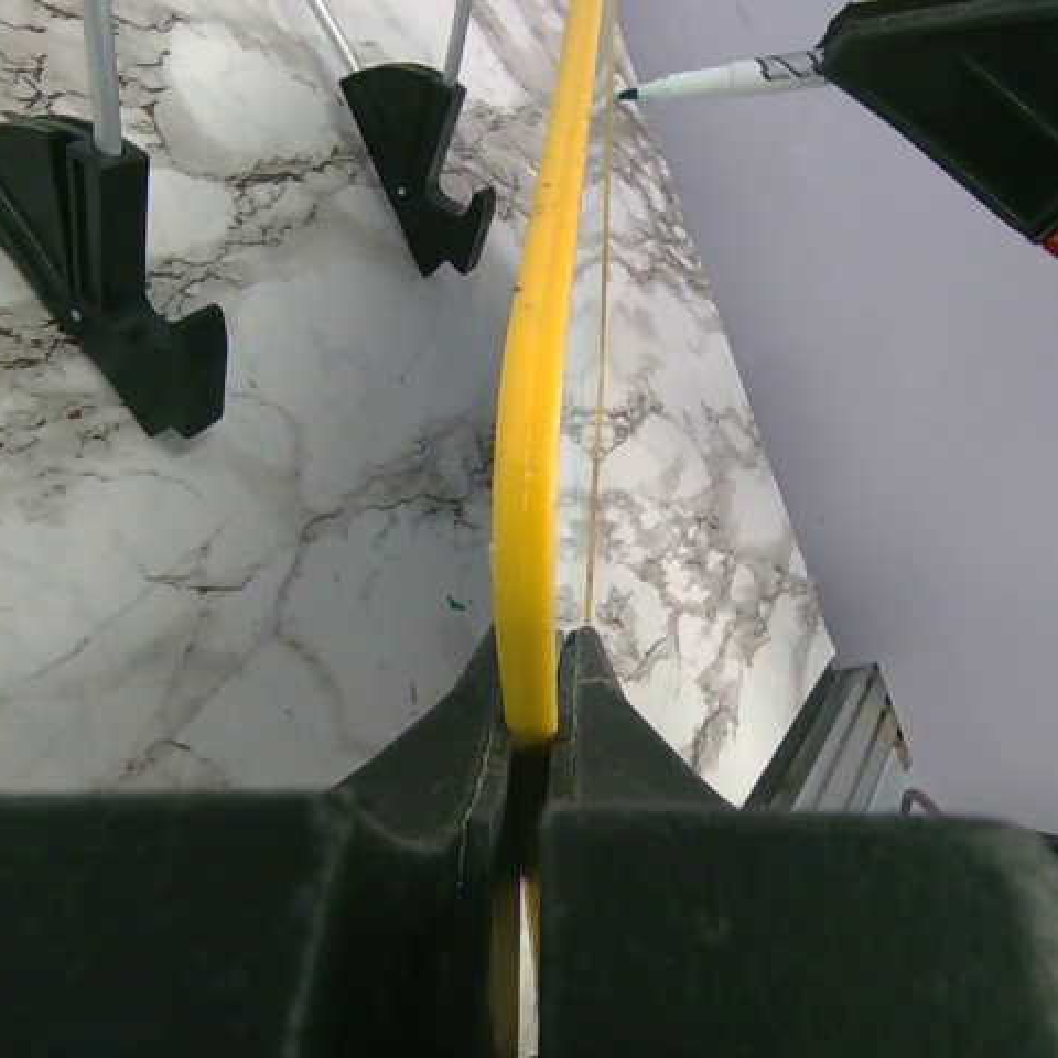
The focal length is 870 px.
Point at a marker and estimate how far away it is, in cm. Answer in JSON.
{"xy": [801, 67], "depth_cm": 25.3}
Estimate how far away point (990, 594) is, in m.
0.620
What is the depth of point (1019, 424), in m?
0.583
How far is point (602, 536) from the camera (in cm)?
38.8
